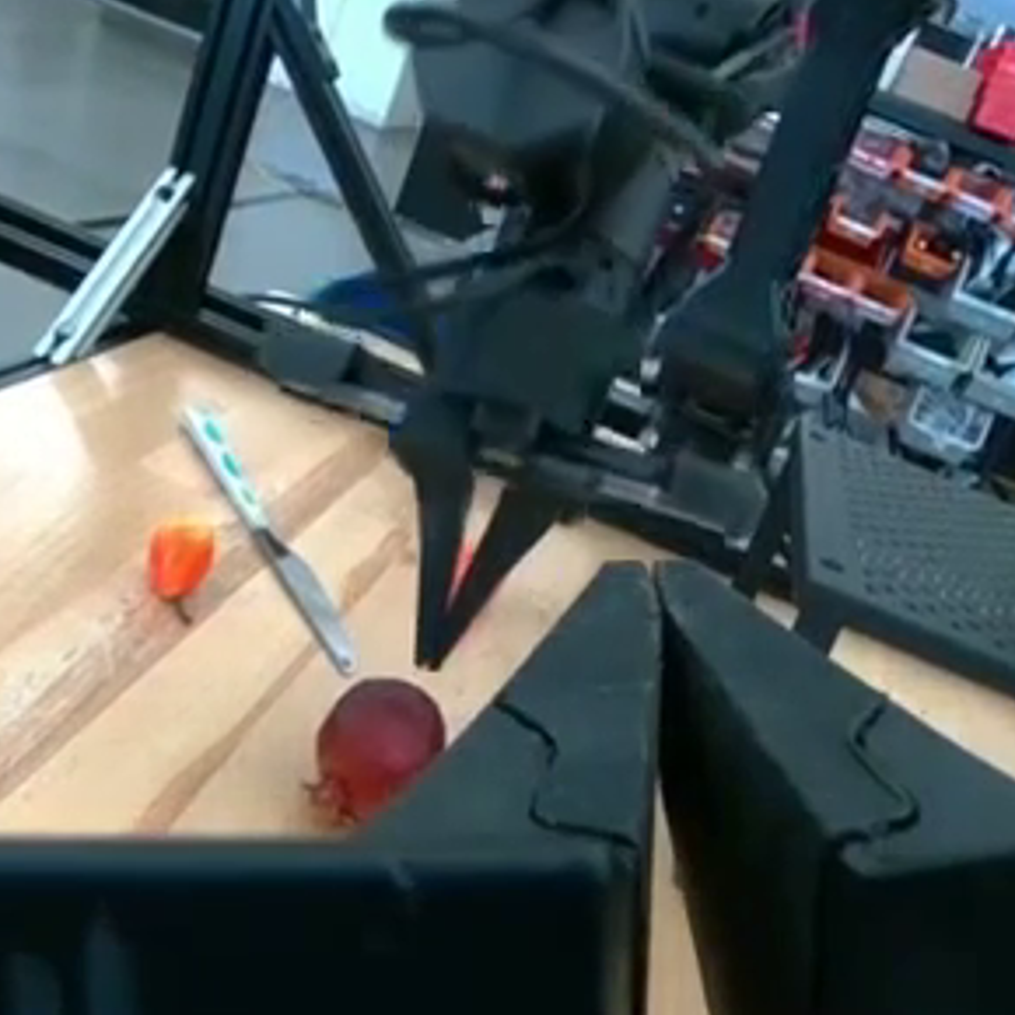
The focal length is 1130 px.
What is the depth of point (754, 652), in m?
0.083
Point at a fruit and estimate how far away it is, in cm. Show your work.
Pixel: (383, 722)
Edge pixels: (315, 801), (421, 695)
Apparent size = sqrt((421 - 315)**2 + (801 - 695)**2) = 150 px
Physical size ~ 5.2 cm
Depth = focal length * physical size / apparent size = 1130 * 5.2 / 150 = 39.2 cm
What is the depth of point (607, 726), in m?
0.071
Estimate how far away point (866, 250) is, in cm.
220.7
